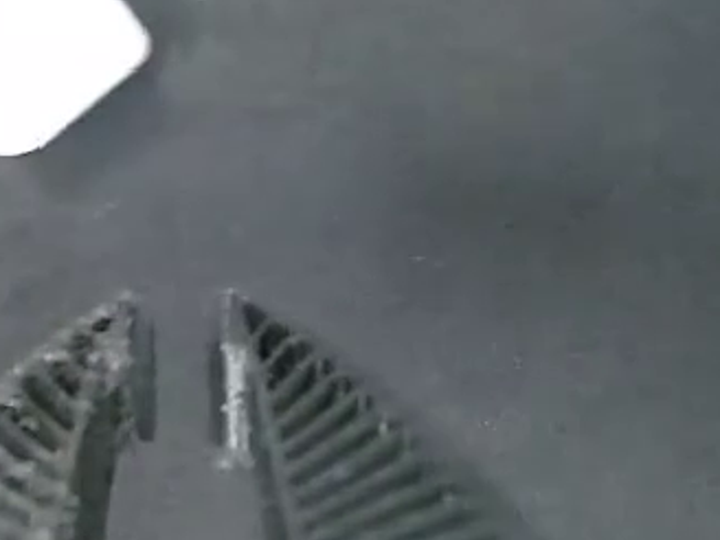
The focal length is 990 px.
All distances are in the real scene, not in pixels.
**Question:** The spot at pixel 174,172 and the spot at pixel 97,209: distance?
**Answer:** ~0.016 m

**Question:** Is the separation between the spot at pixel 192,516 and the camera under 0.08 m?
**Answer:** no

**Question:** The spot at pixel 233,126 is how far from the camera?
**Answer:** ~0.188 m

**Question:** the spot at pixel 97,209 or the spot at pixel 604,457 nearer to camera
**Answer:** the spot at pixel 97,209

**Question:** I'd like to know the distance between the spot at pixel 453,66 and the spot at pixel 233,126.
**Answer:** ~0.044 m

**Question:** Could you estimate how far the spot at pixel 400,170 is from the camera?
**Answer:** ~0.196 m

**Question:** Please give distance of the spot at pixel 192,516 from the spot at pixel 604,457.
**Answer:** ~0.085 m

